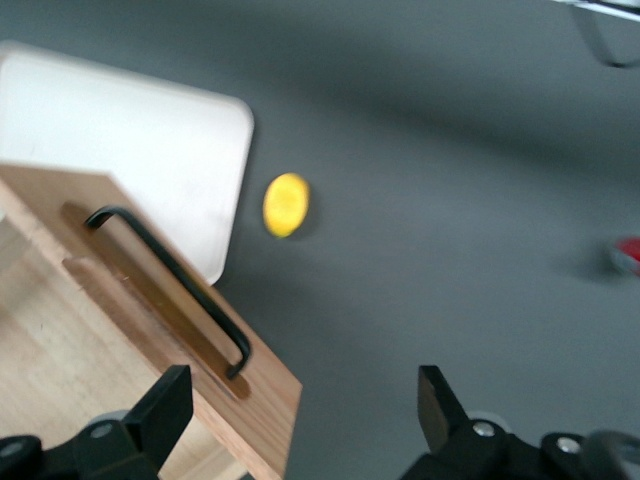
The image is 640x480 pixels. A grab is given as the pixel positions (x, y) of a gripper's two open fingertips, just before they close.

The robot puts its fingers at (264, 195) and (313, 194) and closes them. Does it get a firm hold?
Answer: Yes

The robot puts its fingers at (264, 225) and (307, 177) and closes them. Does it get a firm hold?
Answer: Yes

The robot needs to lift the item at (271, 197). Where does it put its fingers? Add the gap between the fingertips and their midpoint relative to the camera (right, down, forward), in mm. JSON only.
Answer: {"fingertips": [[262, 204], [315, 206]], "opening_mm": 73, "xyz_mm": [-49, -48, 531]}

